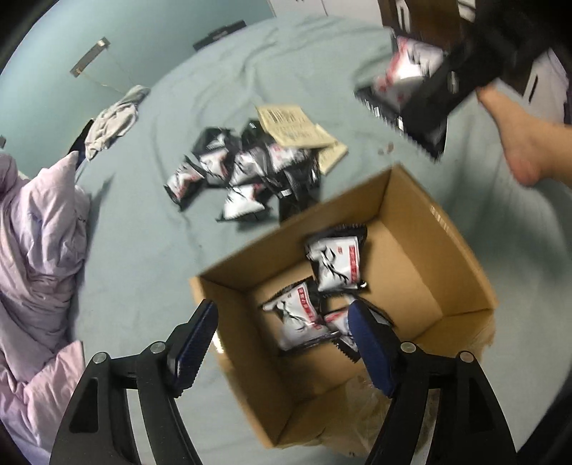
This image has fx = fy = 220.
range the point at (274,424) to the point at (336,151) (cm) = 26.8
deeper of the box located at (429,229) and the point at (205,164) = point at (205,164)
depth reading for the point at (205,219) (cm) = 25.7
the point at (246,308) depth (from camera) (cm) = 19.6
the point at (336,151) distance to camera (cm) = 23.7
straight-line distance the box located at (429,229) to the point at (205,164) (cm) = 24.4
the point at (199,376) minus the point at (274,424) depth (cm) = 8.4
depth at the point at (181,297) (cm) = 23.0
